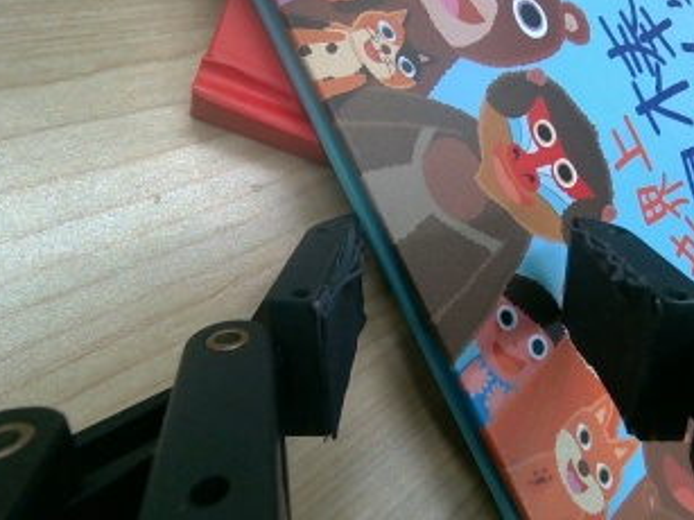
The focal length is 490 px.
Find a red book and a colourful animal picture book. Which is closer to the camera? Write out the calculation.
Red book: at (245, 93), depth ≈ 9.7 cm
Colourful animal picture book: at (647, 105), depth ≈ 14.1 cm
Depths: 9.7 < 14.1
Closer: red book
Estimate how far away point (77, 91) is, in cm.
9.2
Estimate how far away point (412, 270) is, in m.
0.088
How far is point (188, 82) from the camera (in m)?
0.102
